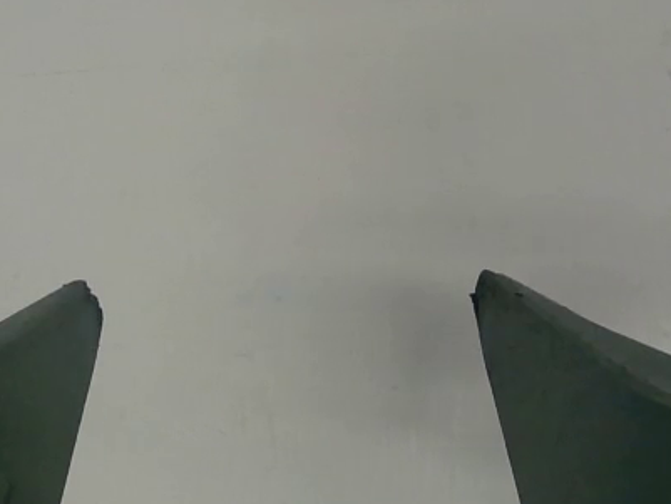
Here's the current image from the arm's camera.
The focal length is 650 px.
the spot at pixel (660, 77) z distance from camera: 316 millimetres
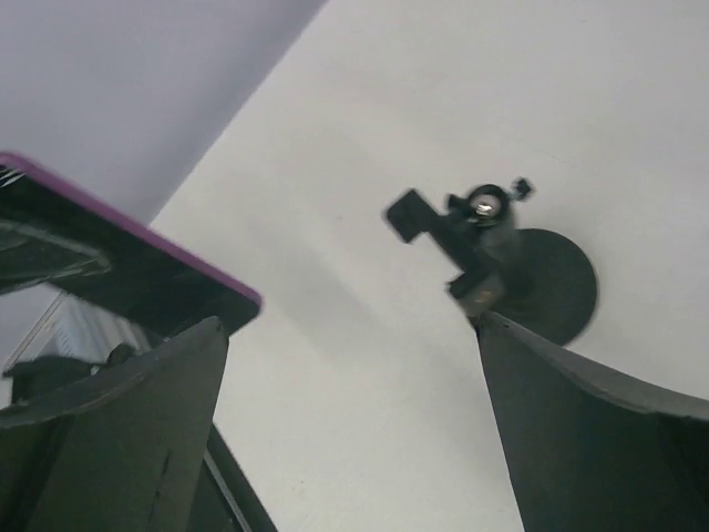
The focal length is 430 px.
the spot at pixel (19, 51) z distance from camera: 528 millimetres
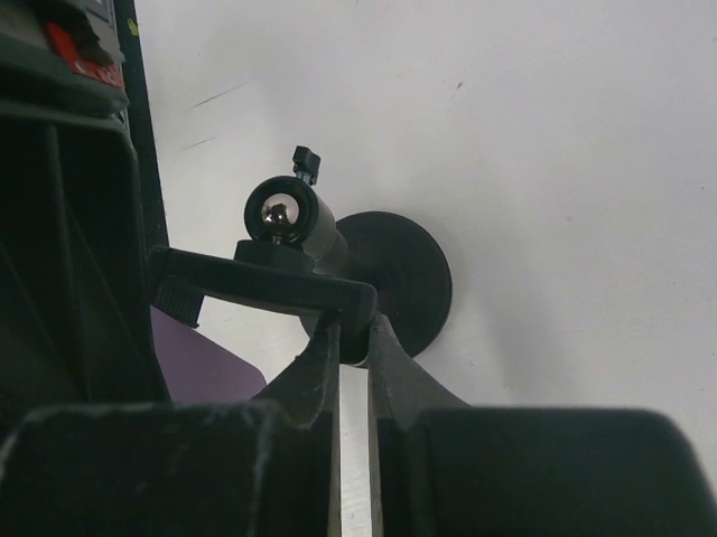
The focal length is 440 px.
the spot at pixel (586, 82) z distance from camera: 316 millimetres
